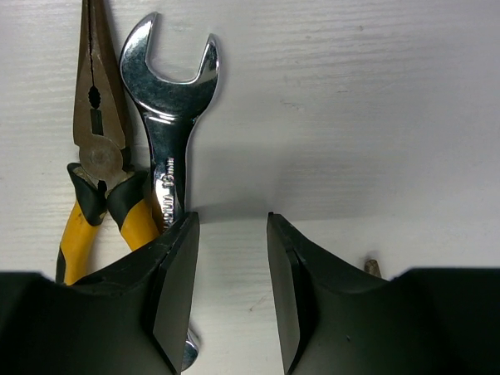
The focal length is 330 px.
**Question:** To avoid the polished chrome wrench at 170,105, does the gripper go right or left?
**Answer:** right

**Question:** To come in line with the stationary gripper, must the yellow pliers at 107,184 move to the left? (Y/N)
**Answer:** N

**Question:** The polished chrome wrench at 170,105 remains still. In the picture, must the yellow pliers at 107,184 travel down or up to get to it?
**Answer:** up

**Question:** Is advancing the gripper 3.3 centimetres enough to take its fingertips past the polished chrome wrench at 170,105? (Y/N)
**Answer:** Y

